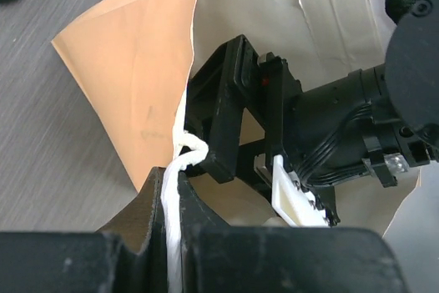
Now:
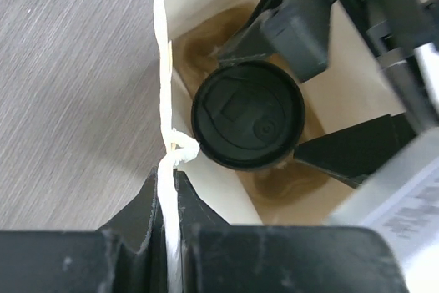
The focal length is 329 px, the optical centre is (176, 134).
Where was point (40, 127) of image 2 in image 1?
[23, 146]
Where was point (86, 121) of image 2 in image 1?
[66, 140]
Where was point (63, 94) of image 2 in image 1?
[45, 116]
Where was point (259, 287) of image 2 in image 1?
on the gripper
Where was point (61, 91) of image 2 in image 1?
[43, 112]
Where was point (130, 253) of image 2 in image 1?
on the gripper
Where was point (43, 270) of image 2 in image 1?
on the gripper
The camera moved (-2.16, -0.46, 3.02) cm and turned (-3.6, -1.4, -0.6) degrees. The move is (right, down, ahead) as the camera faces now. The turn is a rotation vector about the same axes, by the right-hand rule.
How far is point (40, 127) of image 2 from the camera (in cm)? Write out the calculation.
In image 1: (23, 146)
Lens distortion: small
With the camera's turn undone = (23, 146) rotated by (3.6, 1.4, 0.6) degrees = (33, 124)
Parallax in x = 33 - 40 = -7 px, too small to triangulate
Depth by eye ~ 36.1 cm
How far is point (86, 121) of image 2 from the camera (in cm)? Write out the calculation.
In image 1: (66, 140)
Lens distortion: small
With the camera's turn undone = (66, 140) rotated by (3.6, 1.4, 0.6) degrees = (75, 118)
Parallax in x = 75 - 86 = -11 px
Pixels from centre = 75 - 176 = -101 px
Depth = (focal length * move right - pixels from centre * move ahead) / parallax = (329 * (-2.16) - (-101) * 3.02) / (-11) = (-710.64 - (-305.02)) / (-11) = -405.62 / (-11) = 36.9 cm
